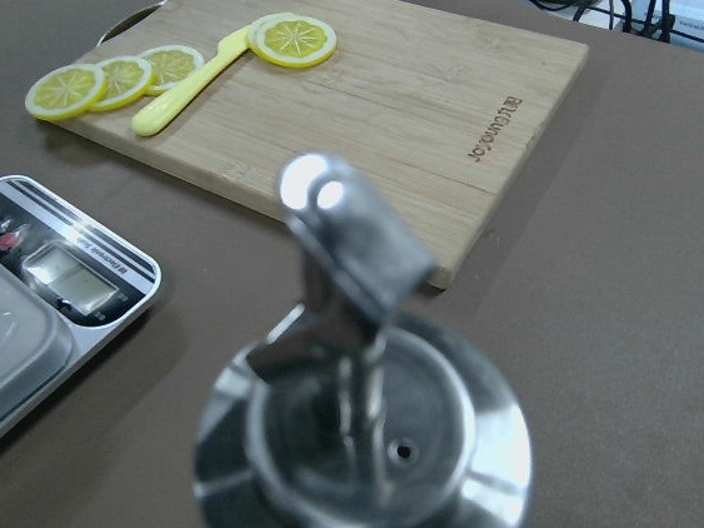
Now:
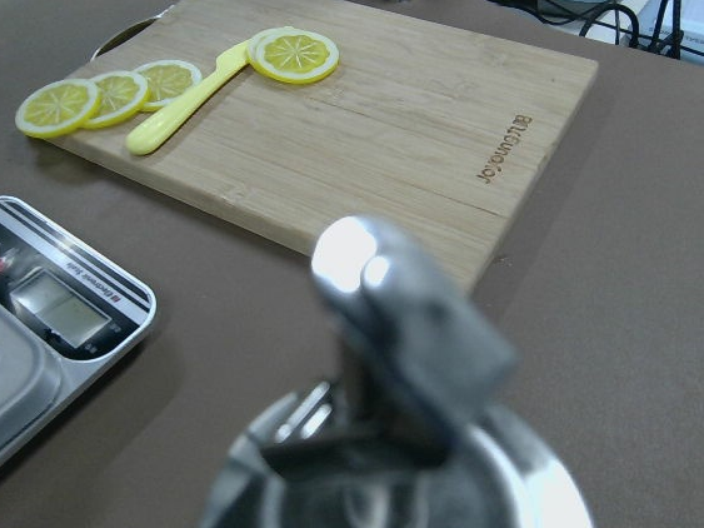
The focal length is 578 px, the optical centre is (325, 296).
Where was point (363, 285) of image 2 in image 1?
moved
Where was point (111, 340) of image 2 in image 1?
[119, 309]
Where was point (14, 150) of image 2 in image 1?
[24, 132]
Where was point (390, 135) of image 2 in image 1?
[385, 116]
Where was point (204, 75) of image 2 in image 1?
[206, 60]
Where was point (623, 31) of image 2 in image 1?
[617, 16]
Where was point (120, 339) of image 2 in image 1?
[128, 307]
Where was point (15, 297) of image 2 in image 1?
[28, 269]
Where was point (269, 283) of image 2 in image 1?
[268, 257]
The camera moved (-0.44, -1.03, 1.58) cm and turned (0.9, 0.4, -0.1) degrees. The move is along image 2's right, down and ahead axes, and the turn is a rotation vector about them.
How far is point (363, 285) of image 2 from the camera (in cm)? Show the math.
In image 1: it moved, so can't triangulate
Depth by eye ≈ 16.2 cm
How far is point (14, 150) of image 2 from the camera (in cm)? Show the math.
In image 1: (24, 132)
Lens distortion: small
Corrected for the turn = (24, 132) rotated by (-0.9, -0.4, 0.1) degrees = (20, 141)
Shift in y = 141 - 150 = -9 px, too small to triangulate
Depth by eye ≈ 39.6 cm
